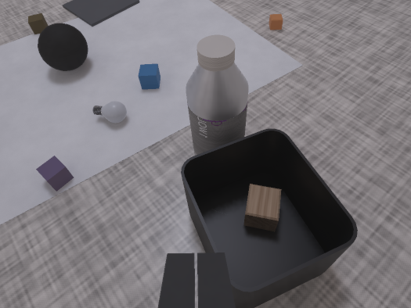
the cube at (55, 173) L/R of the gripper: Left
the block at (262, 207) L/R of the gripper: Right
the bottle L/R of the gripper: Right
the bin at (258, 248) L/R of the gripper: Right
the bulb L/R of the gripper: Left
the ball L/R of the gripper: Left
